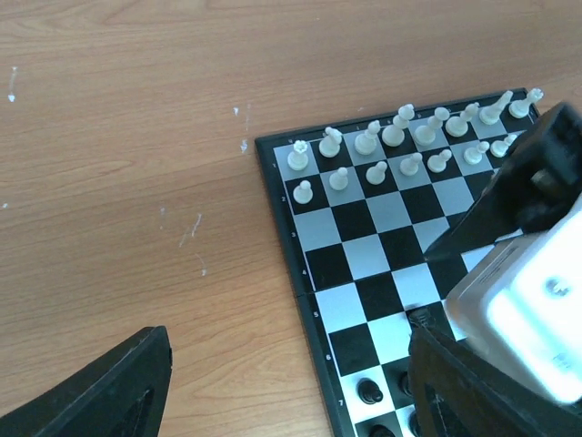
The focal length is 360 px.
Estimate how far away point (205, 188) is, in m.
0.312
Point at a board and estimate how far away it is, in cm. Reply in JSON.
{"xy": [355, 243], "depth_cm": 28.9}
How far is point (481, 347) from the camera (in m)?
0.126
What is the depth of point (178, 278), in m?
0.285
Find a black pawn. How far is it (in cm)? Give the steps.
Pixel: (370, 395)
Opposite edges: (363, 380), (374, 402)
Size in pixels = √((374 − 363)² + (402 − 380)²) = 25 px
Physical size ≈ 1.6 cm
Distance from the camera = focal length × physical size / size in pixels = 360 × 1.6 / 25 = 23.0 cm
